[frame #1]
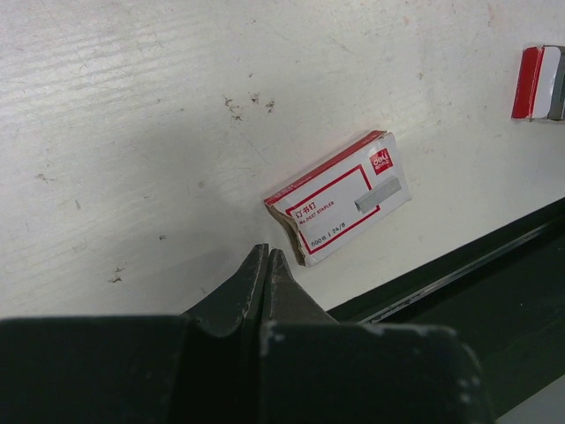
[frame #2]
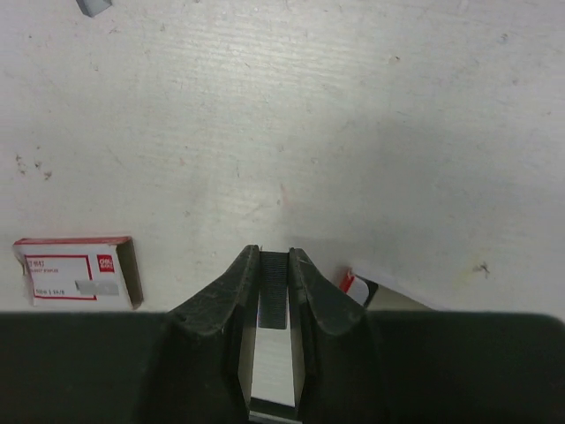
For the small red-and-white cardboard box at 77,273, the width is 0.036 m.
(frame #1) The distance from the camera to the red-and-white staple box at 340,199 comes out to 0.164 m.
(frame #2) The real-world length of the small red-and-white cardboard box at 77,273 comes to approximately 0.065 m.
